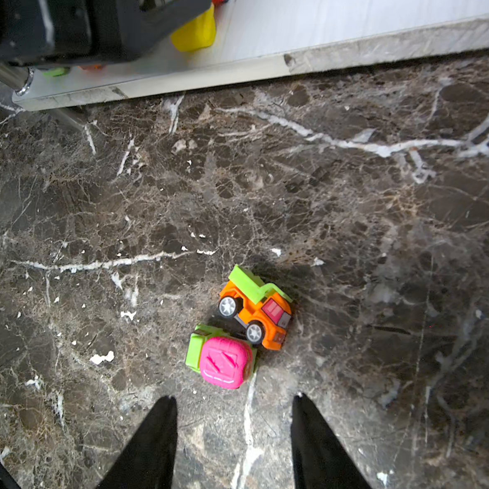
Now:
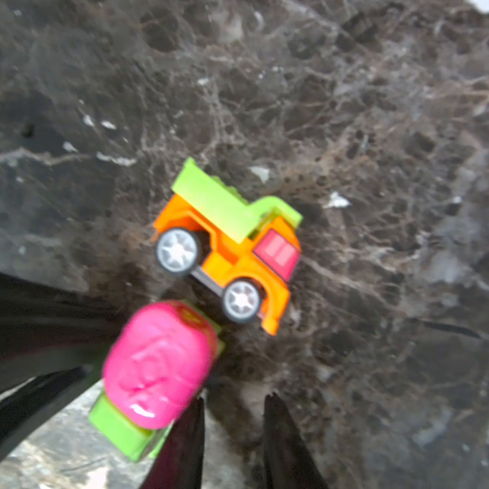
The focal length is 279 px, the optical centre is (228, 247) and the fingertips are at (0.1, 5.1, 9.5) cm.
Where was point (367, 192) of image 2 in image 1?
[333, 255]
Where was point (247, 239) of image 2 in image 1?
[259, 302]
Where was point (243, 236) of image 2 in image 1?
[257, 301]
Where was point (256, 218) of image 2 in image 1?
[263, 293]
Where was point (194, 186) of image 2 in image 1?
[237, 277]
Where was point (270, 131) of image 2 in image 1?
[280, 230]
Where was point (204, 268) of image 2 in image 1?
[239, 315]
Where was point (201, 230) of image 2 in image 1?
[239, 297]
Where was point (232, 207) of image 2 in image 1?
[253, 287]
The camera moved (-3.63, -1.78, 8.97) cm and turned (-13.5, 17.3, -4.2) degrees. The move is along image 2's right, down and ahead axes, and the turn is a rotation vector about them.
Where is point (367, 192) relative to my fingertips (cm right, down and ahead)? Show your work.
In image 1: (333, 255)
Lens distortion: small
Corrected for the turn = (333, 255) rotated by (13.5, -17.3, 4.2) degrees = (247, 194)
Shift in x = 247 − 367 = -120 px
Pixels from centre = 247 − 228 = 19 px
Depth = (focal length × move right − pixels from centre × move ahead) / shift = (279 × (-3.63) − 19 × 8.97) / (-120) = (-1012.77 − 170.43) / (-120) = -1183.2 / (-120) = 9.9 cm
Right of the camera = (x − centre x) × depth / focal length = (367 − 228) × 9.9 / 279 = 4.9 cm
Down from the camera = (y − centre y) × depth / focal length = (192 − 247) × 9.9 / 279 = -2.0 cm
From the fingertips = (right, down, depth) − fingertips = (4.9, -2.0, 9.9) − (0.1, 5.1, 9.5) = (4.8, -7.1, 0.4) cm
If I closed now, would that point be between the fingertips? no
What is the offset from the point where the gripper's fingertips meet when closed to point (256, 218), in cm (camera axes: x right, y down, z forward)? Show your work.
In image 1: (263, 293)
Lens distortion: small
Corrected for the turn = (263, 293) rotated by (13.5, -17.3, 4.2) degrees = (177, 226)
Shift in x = 177 − 256 = -79 px
Pixels from centre = 177 − 228 = -51 px
Depth = (focal length × move right − pixels from centre × move ahead) / shift = (279 × (-3.63) − (-51) × 8.97) / (-79) = (-1012.77 − (-457.47)) / (-79) = -555.3 / (-79) = 7.0 cm
Right of the camera = (x − centre x) × depth / focal length = (256 − 228) × 7.0 / 279 = 0.7 cm
Down from the camera = (y − centre y) × depth / focal length = (218 − 247) × 7.0 / 279 = -0.7 cm
From the fingertips = (right, down, depth) − fingertips = (0.7, -0.7, 7.0) − (0.1, 5.1, 9.5) = (0.6, -5.8, -2.5) cm
If I closed now, would that point be between the fingertips? no
